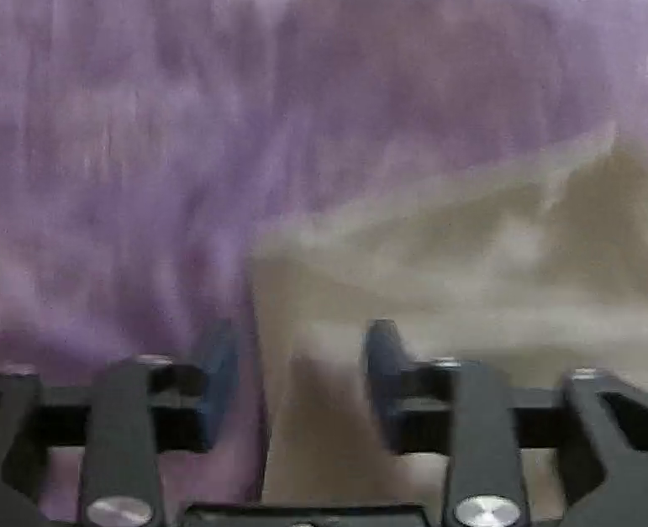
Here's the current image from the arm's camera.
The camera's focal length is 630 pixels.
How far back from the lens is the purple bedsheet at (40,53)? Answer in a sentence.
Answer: The camera is separated from the purple bedsheet at (40,53) by 342 mm.
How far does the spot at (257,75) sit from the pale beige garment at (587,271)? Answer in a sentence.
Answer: Going straight from the pale beige garment at (587,271) to the spot at (257,75) covers 215 mm.
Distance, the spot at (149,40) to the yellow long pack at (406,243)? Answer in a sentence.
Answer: There isn't a yellow long pack in this view.
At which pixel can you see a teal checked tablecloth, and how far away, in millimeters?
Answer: There isn't a teal checked tablecloth in this view.
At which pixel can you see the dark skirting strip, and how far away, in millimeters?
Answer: This photo doesn't show any dark skirting strip.
